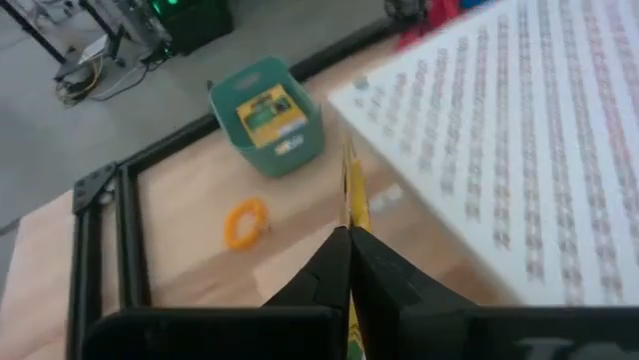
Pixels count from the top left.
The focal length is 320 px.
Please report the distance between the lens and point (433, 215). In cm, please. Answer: around 15.5 centimeters
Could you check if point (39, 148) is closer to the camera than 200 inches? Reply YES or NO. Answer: YES
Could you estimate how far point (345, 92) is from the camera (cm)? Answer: around 22.2 centimeters
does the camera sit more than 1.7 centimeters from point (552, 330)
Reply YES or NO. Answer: YES
